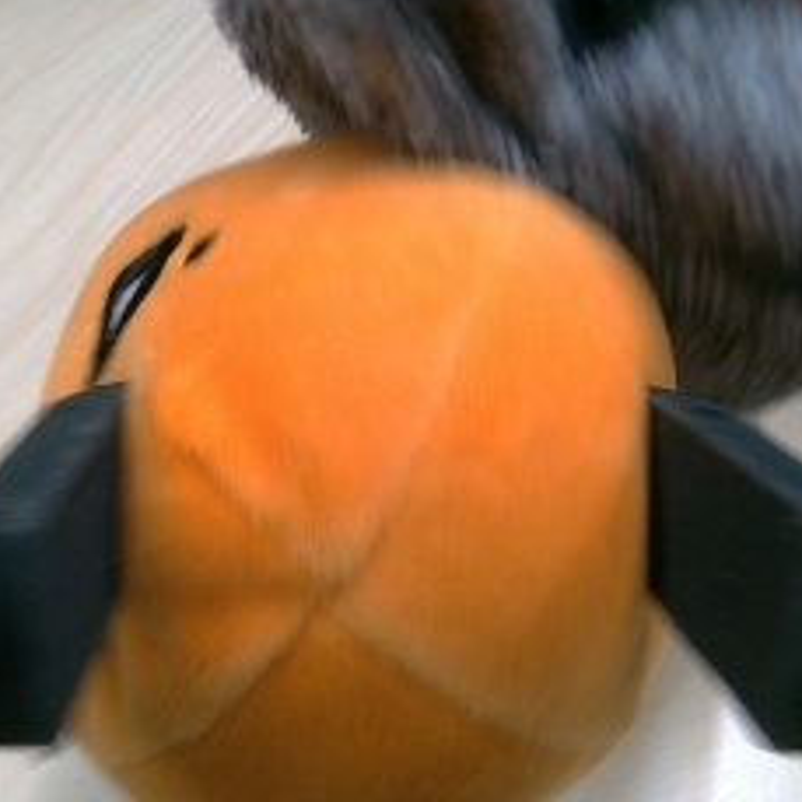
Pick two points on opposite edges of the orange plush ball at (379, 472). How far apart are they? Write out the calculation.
Real span: about 5.7 cm
Endpoints: (124, 472), (642, 472)
Apparent span = 642 - 124 = 518 px
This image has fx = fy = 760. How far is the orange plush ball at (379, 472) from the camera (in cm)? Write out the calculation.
Distance from the camera = focal length * real span / apparent span = 760 * 5.7 / 518 = 8.4 cm
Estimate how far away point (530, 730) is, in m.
0.081
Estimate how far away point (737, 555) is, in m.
0.073
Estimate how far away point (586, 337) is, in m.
0.085
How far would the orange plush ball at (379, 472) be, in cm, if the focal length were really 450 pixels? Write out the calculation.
Distance from the camera = focal length * real span / apparent span = 450 * 5.7 / 518 = 5.0 cm
